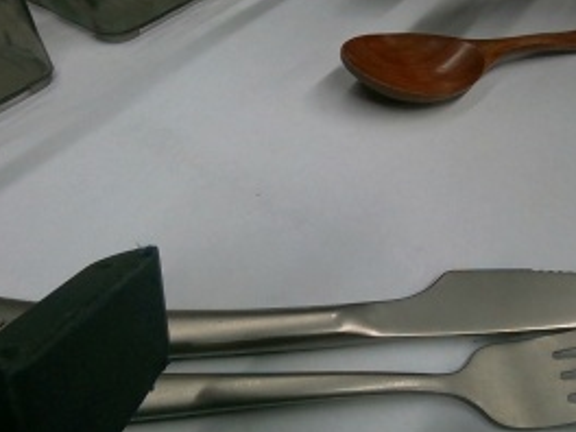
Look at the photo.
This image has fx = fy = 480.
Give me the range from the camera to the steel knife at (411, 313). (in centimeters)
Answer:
12.6
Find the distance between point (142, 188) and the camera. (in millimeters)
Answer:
161
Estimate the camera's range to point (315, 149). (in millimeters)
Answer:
173
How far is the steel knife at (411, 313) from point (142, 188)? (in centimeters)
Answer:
9.4
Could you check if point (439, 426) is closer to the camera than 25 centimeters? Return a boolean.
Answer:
true
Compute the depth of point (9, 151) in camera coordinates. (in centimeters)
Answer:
17.1
